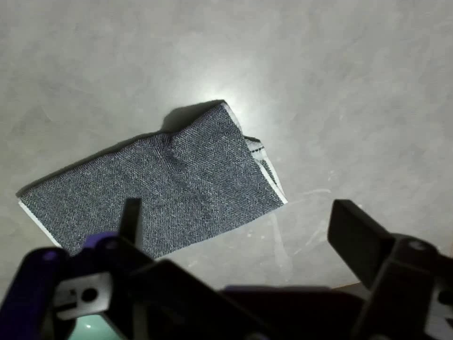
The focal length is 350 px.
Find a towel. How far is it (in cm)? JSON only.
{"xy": [199, 174], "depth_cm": 55.2}
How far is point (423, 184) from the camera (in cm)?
66.8
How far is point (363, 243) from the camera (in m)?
0.133
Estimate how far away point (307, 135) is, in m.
0.598
